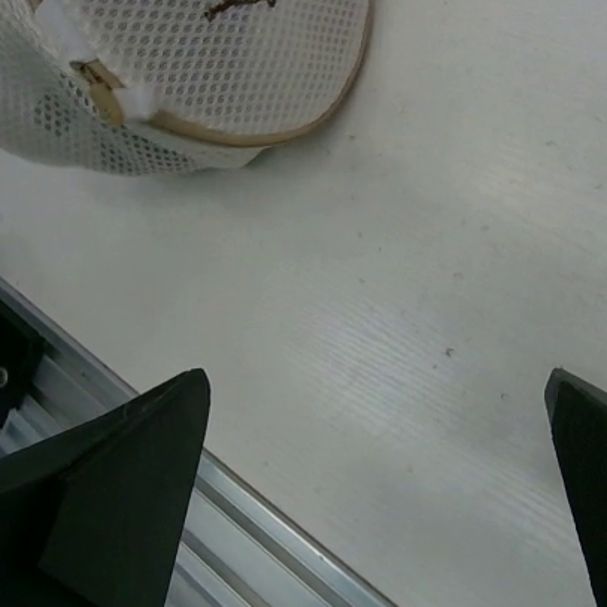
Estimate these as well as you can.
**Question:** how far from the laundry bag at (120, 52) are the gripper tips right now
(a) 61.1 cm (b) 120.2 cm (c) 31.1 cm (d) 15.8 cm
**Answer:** d

